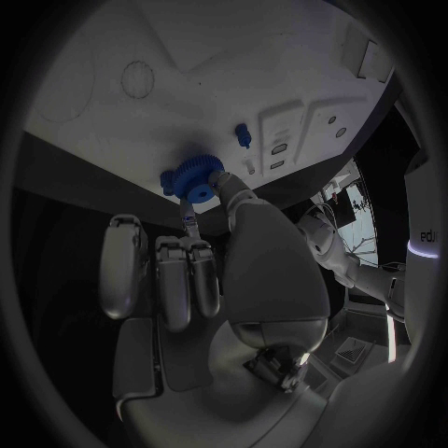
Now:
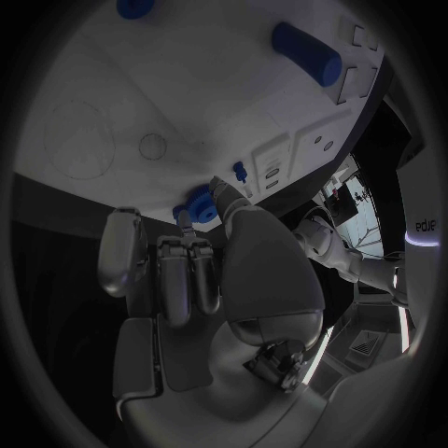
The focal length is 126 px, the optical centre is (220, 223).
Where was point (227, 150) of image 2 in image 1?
[229, 103]
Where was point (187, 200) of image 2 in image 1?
[177, 166]
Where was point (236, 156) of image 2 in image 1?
[240, 114]
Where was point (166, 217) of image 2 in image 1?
[153, 185]
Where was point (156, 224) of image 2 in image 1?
[142, 193]
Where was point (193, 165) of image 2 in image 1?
[187, 115]
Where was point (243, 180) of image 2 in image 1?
[246, 146]
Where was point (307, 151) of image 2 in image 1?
[319, 132]
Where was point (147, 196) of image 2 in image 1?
[129, 151]
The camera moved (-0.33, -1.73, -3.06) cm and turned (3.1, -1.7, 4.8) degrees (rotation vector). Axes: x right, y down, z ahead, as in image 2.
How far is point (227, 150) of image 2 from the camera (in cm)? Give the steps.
Same point in image 1: (229, 103)
Lens distortion: too large to triangulate
Depth ≈ 12.4 cm
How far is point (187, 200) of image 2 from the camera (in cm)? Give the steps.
Same point in image 1: (177, 166)
Lens distortion: too large to triangulate
Depth ≈ 17.1 cm
